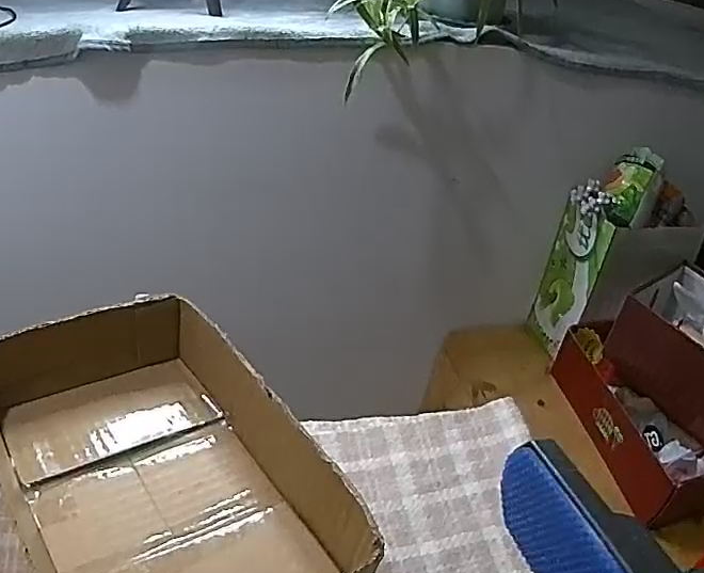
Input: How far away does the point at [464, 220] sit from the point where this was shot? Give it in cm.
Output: 88.0 centimetres.
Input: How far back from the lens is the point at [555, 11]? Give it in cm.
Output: 98.2 centimetres.
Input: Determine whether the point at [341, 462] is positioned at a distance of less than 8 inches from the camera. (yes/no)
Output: No.
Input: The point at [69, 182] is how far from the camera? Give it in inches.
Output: 27.7 inches.
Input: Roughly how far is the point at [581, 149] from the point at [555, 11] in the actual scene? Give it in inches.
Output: 11.2 inches.
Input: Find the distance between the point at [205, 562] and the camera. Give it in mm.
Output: 362 millimetres.
